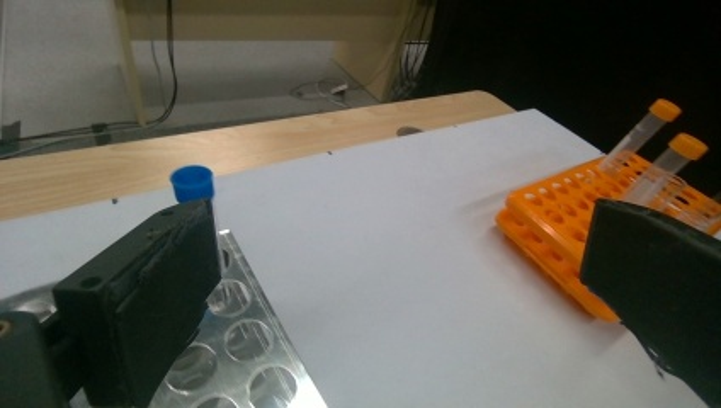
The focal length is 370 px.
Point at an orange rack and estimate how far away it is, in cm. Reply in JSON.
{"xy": [545, 216], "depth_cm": 31.1}
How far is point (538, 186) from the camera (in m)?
0.343
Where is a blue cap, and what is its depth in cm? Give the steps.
Position in the image: (191, 179)
Opposite edges: (174, 185), (211, 180)
Size in the image = sqrt((211 - 174)^2 + (185 - 180)^2) = 37 px
Actual size ≈ 1.4 cm
Distance = focal length * actual size / size in the image = 370 * 1.4 / 37 = 14.0 cm
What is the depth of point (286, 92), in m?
1.877
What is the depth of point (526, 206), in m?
0.316
